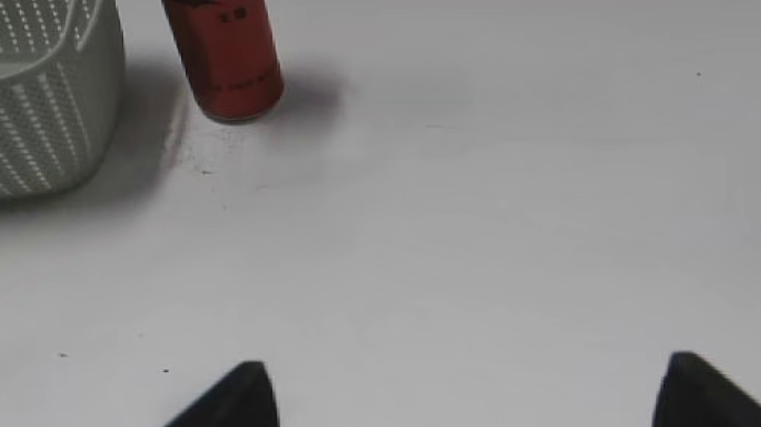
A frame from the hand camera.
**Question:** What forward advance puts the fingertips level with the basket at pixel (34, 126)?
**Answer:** About 0.311m.

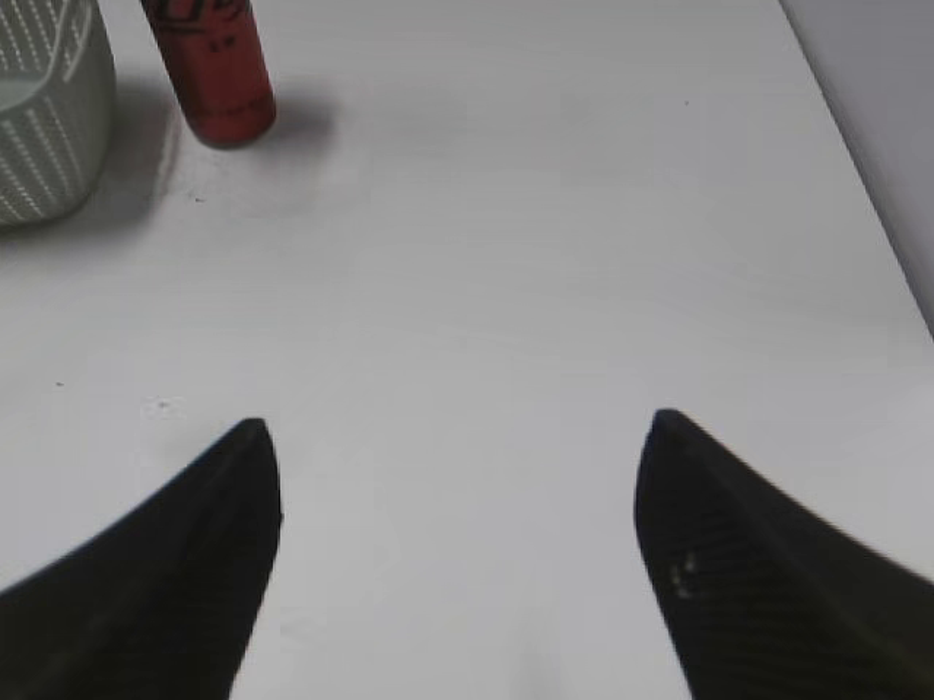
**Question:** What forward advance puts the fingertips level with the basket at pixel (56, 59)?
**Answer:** About 0.315m.

